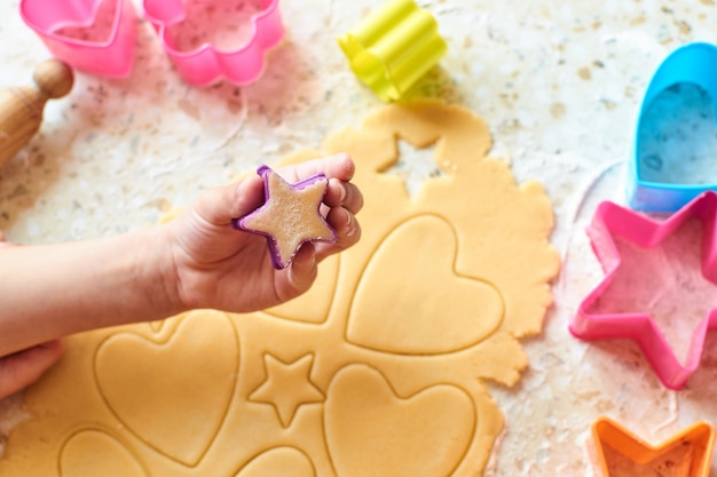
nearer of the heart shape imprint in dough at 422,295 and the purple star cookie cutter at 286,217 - The purple star cookie cutter
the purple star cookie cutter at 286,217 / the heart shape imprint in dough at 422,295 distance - 12.6 cm
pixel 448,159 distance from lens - 56.6 cm
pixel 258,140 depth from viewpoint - 57.9 cm
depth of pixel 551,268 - 54.6 cm
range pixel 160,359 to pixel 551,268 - 19.1 cm
